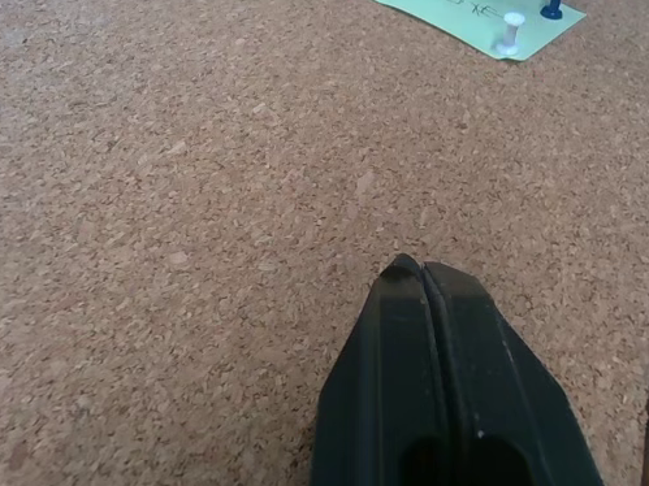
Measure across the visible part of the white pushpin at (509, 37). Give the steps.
True size: about 1.3 cm
Opposite edges: (505, 55), (516, 12)
Apparent size = sqrt((516 - 505)^2 + (55 - 12)^2) = 44 px
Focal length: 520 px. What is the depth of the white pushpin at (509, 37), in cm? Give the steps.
Depth = focal length * true size / apparent size = 520 * 1.3 / 44 = 15.4 cm
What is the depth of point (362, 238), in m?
0.11
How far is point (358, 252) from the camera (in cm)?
11.2
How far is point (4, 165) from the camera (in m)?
0.12
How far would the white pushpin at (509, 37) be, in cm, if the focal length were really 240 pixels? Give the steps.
Depth = focal length * true size / apparent size = 240 * 1.3 / 44 = 7.1 cm
